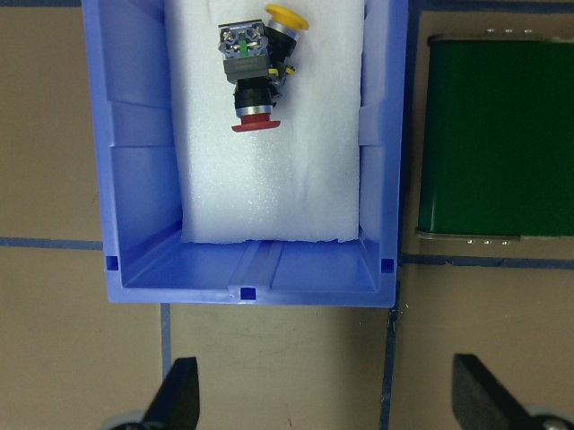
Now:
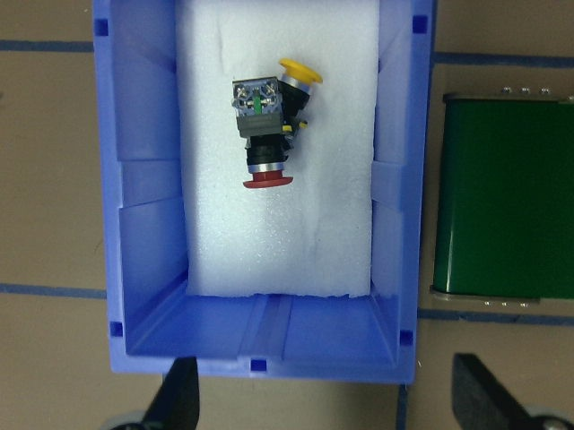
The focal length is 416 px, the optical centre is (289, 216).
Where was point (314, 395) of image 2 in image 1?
[306, 339]
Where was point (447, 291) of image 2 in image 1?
[431, 231]
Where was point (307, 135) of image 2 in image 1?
[295, 83]
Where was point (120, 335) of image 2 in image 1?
[116, 269]
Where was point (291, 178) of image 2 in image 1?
[278, 122]
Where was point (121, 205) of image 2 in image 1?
[112, 144]
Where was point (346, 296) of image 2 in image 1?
[335, 240]
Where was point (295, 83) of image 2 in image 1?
[281, 29]
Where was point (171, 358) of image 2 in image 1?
[166, 291]
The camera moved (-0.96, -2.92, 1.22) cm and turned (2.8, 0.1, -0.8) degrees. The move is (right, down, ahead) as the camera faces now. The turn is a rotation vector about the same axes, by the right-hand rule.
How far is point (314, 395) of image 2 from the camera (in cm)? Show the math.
Same point in image 1: (306, 339)
Lens distortion: small
Without the rotation = (306, 339) rotated by (-2.8, -0.1, 0.8) degrees = (304, 362)
Disparity in y = 362 − 395 = -33 px
Pixels from centre = 362 − 216 = 146 px
Depth = (focal length × move down − pixels from centre × move ahead) ÷ disparity = (416 × (-2.92) − 146 × 1.22) ÷ (-33) = (-1214.72 − 178.12) ÷ (-33) = -1392.84 ÷ (-33) = 42.2 cm
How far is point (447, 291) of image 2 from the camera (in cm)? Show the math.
Same point in image 1: (431, 231)
Lens distortion: small
Without the rotation = (431, 231) rotated by (-2.8, -0.1, 0.8) degrees = (430, 253)
Disparity in y = 253 − 291 = -38 px
Pixels from centre = 253 − 216 = 37 px
Depth = (focal length × move down − pixels from centre × move ahead) ÷ disparity = (416 × (-2.92) − 37 × 1.22) ÷ (-38) = (-1214.72 − 45.14) ÷ (-38) = -1259.86 ÷ (-38) = 33.2 cm
